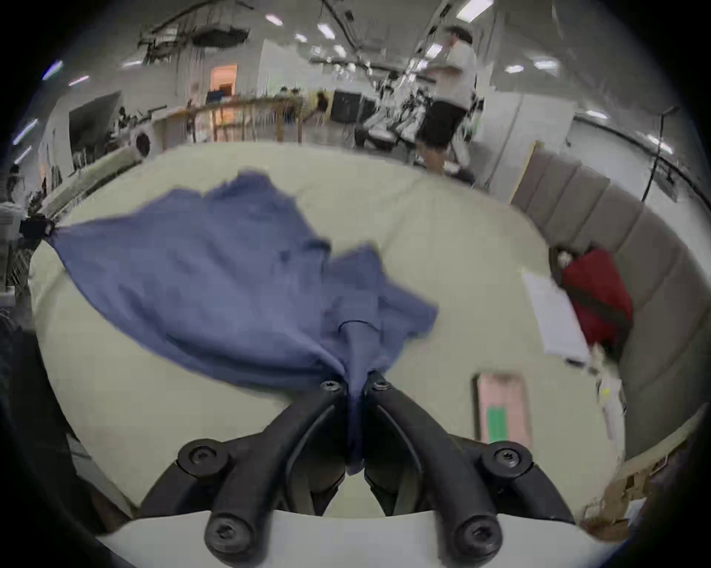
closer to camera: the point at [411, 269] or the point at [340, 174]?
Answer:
point at [411, 269]
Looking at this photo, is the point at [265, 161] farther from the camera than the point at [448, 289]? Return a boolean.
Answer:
True
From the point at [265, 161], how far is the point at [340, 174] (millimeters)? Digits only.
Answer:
277
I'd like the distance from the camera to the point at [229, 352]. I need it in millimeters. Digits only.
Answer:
154
